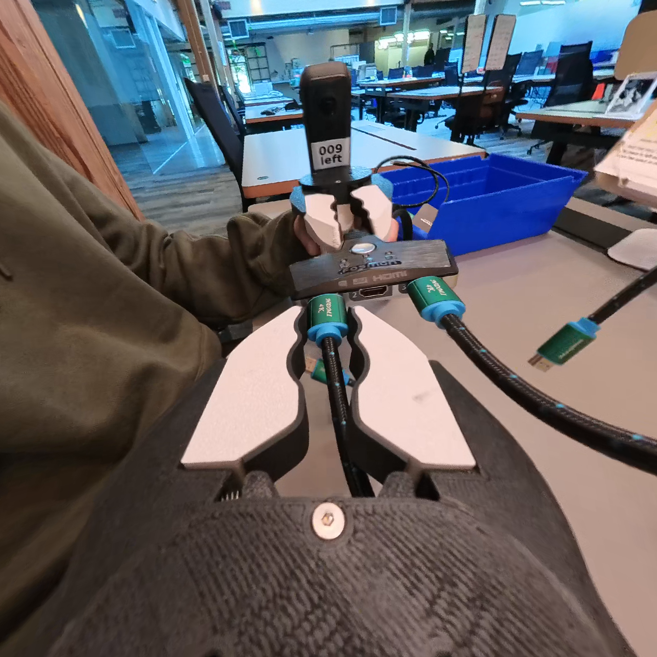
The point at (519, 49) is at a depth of 479.7 centimeters.
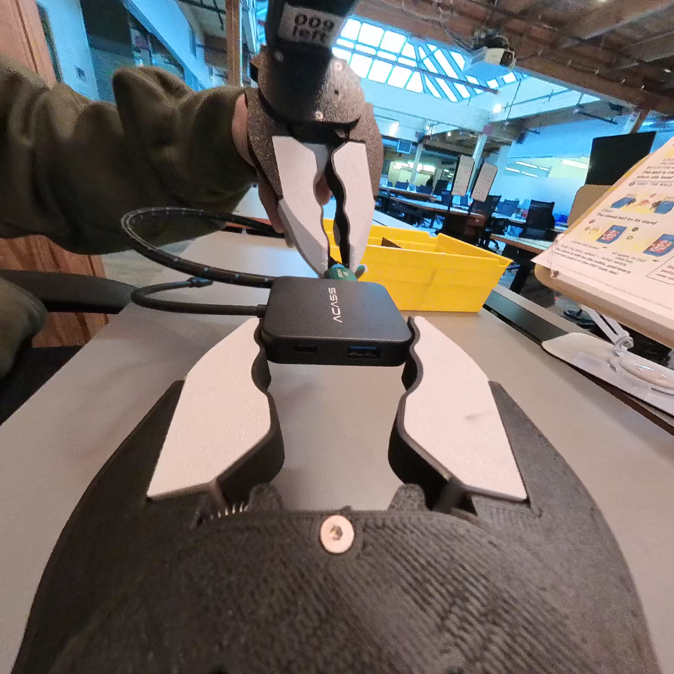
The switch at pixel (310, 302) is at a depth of 12.7 centimeters.
